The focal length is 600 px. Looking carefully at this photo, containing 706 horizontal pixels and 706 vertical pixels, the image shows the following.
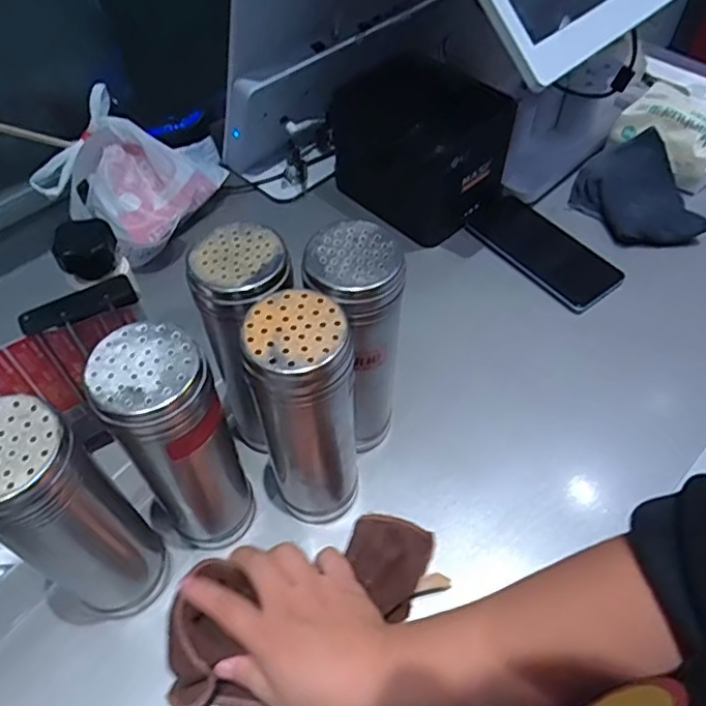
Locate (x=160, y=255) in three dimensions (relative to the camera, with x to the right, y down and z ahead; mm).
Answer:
(-206, -105, 643)

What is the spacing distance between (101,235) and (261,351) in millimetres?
191

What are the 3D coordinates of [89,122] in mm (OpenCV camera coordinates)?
(-273, -239, 623)

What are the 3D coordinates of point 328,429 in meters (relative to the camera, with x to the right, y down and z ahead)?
(-0.016, 0.050, 0.393)

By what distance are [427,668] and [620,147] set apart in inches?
23.89

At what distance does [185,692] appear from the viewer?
38.4cm

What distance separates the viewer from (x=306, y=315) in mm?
334

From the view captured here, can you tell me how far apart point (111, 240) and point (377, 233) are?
199mm

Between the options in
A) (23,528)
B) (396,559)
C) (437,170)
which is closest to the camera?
(23,528)

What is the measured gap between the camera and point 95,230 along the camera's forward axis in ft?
1.414

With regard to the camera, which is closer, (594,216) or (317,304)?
(317,304)

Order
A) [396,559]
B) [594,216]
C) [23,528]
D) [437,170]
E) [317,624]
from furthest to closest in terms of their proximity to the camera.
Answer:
[594,216] → [437,170] → [396,559] → [317,624] → [23,528]

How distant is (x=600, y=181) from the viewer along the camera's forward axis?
66.4cm

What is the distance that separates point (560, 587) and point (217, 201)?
55.1cm

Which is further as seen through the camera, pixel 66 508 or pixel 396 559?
pixel 396 559

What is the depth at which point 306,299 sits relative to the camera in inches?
13.40

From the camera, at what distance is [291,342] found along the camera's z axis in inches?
12.71

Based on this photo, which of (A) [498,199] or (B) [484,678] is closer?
(B) [484,678]

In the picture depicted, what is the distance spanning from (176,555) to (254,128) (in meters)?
0.469

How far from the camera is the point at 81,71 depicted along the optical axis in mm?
686

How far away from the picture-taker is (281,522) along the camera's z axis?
0.470m

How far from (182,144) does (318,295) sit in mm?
411

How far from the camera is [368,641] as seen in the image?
355 mm
